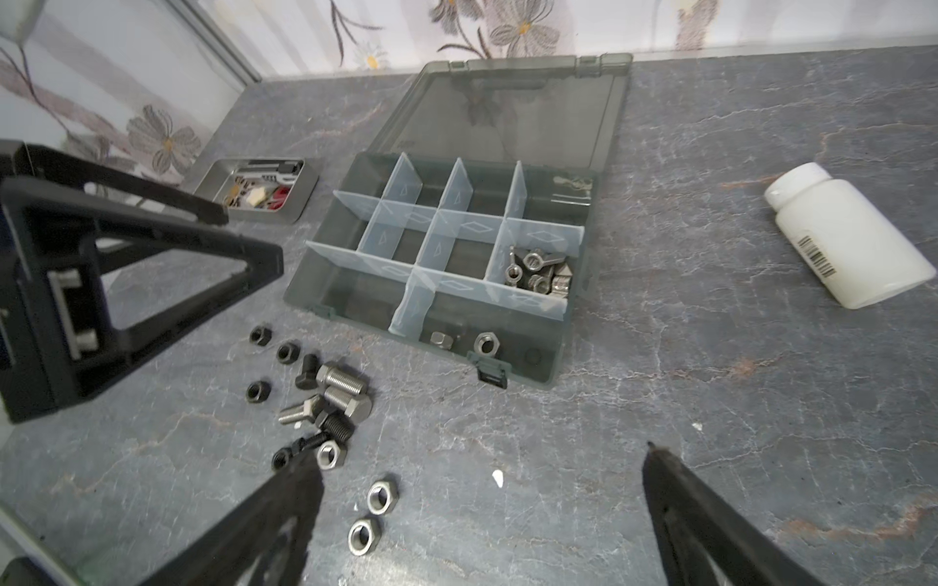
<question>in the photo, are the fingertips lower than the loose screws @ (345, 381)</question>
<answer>Yes.</answer>
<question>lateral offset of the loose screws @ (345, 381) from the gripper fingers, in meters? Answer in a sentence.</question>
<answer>The left/right gap between the gripper fingers and the loose screws @ (345, 381) measures 0.136 m to the left.</answer>
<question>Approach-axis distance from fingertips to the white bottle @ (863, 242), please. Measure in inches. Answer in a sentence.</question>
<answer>Along the tool axis, the white bottle @ (863, 242) sits beyond the tool tip by 6.4 in.</answer>
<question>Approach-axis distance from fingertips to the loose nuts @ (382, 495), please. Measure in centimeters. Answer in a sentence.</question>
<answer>The forward offset of the loose nuts @ (382, 495) from the gripper's fingertips along the gripper's axis is 12.6 cm.</answer>
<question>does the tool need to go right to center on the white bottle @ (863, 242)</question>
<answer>Yes.</answer>
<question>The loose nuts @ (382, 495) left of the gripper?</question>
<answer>Yes.</answer>
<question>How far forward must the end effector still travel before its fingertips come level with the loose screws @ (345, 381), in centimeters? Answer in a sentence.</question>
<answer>The forward distance from the fingertips along the approach axis to the loose screws @ (345, 381) is 19.7 cm.</answer>
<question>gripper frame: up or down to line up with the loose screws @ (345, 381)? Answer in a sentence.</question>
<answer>In the gripper frame, the vertical direction toward the loose screws @ (345, 381) is down.</answer>
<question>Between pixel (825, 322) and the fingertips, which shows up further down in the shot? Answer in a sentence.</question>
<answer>In the shot, the fingertips appear further down.</answer>
